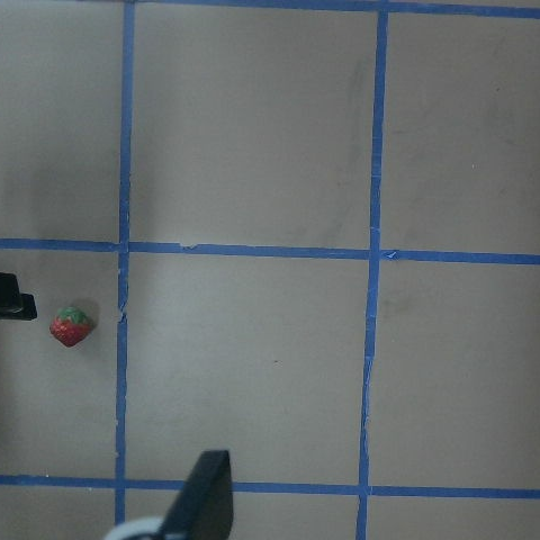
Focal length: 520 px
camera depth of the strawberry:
48.0cm
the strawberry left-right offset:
26.9cm left
